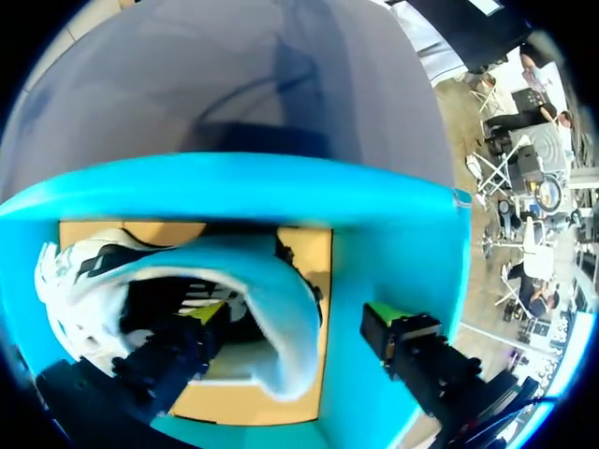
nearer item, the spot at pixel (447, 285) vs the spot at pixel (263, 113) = spot at pixel (447, 285)
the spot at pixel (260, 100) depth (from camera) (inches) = 7
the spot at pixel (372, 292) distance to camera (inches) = 5
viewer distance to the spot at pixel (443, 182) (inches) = 9
